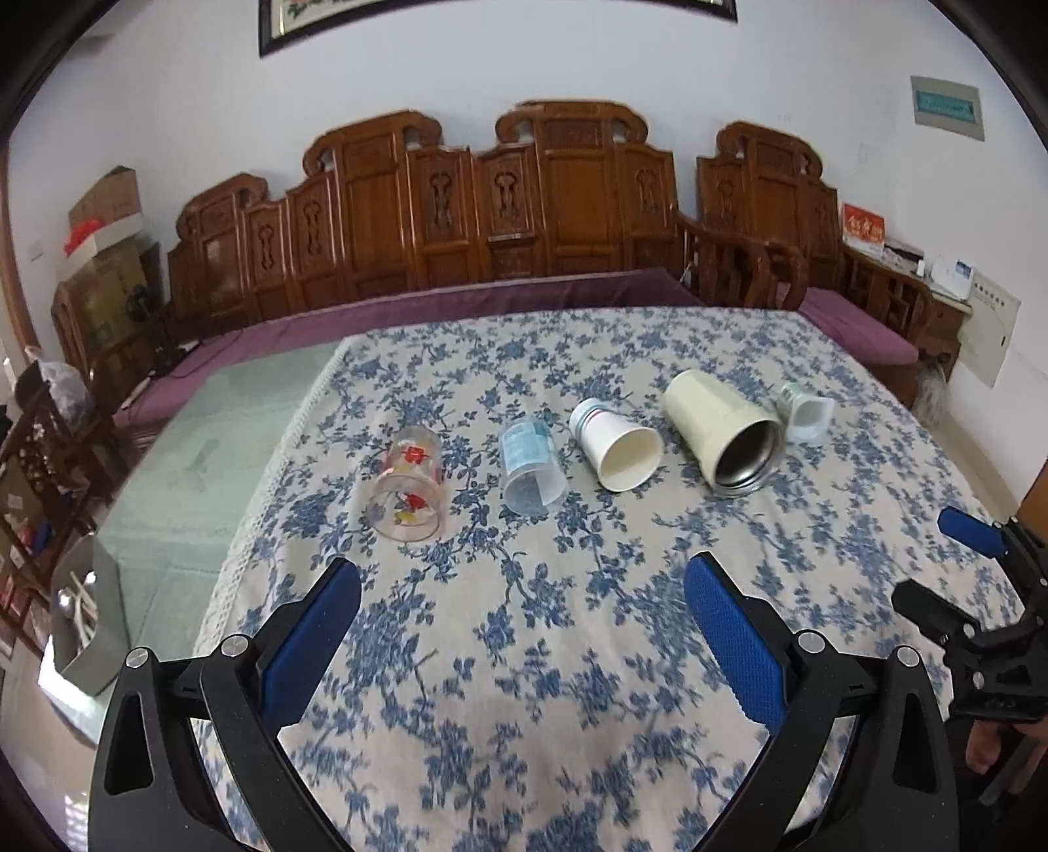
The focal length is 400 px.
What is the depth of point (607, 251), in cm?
124.2
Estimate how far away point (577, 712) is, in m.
0.229
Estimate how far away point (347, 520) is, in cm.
37.1
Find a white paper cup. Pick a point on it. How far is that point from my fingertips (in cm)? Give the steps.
Where the fingertips would meet: pixel (522, 550), depth ≈ 13.1 cm
White paper cup: pixel (623, 451), depth ≈ 36.4 cm
Forward = object depth - fingertip depth = 36.4 - 13.1 = 23.3 cm
Right of the fingertips ≈ 9.3 cm
Down from the fingertips ≈ -3.0 cm
Distance = sqrt(forward^2 + right^2 + down^2) = sqrt(23.3^2 + 9.3^2 + (-3.0)^2) = 25.3 cm
